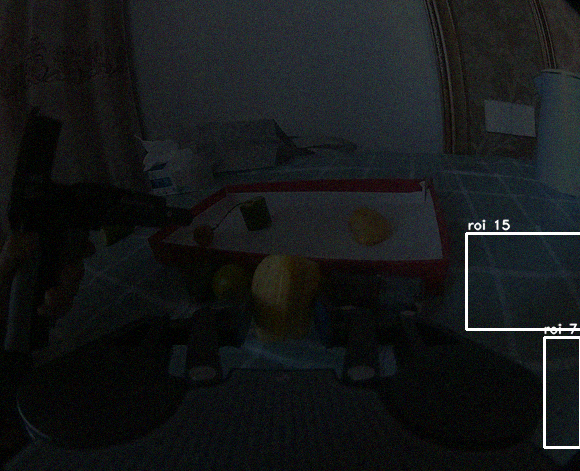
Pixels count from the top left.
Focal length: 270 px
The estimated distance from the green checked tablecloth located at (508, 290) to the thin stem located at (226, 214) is 37.9 centimetres.
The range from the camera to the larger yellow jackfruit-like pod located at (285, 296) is 12.1 centimetres.
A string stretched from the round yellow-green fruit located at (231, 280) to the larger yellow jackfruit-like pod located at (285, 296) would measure 10.5 centimetres.
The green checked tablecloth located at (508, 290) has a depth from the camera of 16.8 centimetres.
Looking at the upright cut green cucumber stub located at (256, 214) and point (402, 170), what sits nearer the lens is the upright cut green cucumber stub located at (256, 214).
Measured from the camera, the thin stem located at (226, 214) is 41.2 centimetres away.
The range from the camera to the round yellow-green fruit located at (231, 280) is 21.6 centimetres.
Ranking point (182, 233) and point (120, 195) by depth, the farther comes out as point (182, 233).
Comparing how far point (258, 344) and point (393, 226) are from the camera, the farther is point (393, 226).
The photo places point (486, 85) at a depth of 49.1 centimetres.
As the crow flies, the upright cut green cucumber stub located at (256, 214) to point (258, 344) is 18.5 centimetres.
